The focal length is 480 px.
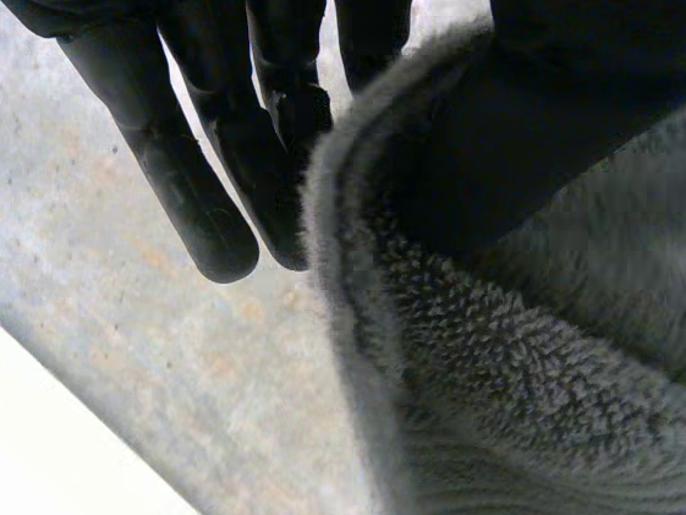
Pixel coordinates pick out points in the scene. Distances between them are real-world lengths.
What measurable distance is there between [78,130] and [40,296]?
0.833 ft

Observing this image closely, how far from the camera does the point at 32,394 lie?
696 millimetres

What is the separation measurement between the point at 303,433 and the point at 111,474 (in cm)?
28.2

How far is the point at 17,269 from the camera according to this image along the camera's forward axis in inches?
28.28

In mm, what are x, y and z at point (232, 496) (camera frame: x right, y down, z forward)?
(-163, 353, 698)

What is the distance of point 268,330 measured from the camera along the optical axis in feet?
2.328

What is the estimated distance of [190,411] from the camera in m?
0.704

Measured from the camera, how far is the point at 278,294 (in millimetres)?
712

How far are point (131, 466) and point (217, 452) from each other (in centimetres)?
12.8

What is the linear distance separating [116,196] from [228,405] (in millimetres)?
351

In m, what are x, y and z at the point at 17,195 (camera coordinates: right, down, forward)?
(-0.486, -0.093, 0.726)

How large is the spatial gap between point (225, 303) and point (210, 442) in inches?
8.09

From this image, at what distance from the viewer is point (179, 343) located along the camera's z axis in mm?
709

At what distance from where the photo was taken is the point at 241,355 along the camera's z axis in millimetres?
708

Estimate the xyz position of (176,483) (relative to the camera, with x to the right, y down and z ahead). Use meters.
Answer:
(-0.247, 0.336, 0.701)

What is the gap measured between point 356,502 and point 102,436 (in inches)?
15.33

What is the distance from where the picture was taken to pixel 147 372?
0.707 m

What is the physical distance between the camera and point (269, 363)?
0.707 metres
